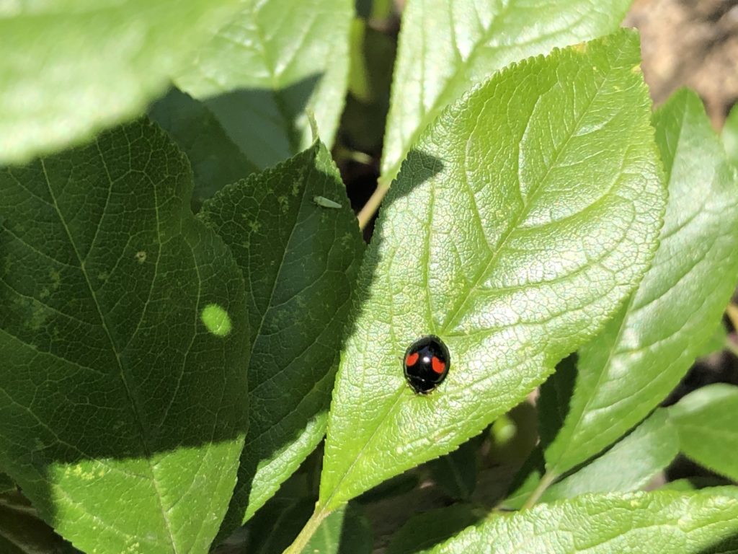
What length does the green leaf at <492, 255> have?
4.3 centimeters
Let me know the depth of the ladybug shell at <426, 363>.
8.1 centimeters
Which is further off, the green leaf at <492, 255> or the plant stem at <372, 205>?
the plant stem
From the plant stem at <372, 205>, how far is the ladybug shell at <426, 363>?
3.0 centimeters
